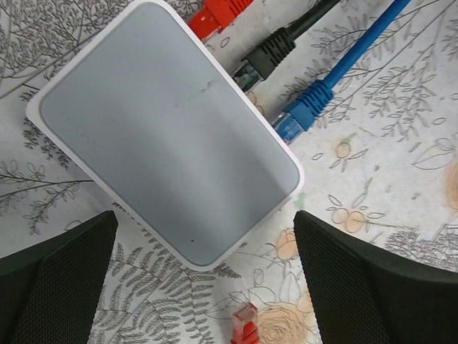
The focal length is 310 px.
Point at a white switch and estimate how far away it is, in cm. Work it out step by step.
Pixel: (166, 132)
Edge pixels: (85, 47), (256, 226)
Size in the image = √((256 − 85)² + (226 − 47)²) = 248 px
Actual size ≈ 10.2 cm
Depth = focal length × actual size ÷ size in the image = 310 × 10.2 ÷ 248 = 12.8 cm
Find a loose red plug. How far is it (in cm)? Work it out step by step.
Pixel: (243, 327)
Edge pixels: (232, 323), (257, 323)
Size in the image = 257 − 232 = 25 px
Actual size ≈ 1.2 cm
Depth = focal length × actual size ÷ size in the image = 310 × 1.2 ÷ 25 = 14.9 cm
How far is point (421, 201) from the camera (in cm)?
17.5
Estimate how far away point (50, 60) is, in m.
0.134
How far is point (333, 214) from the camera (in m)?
0.169
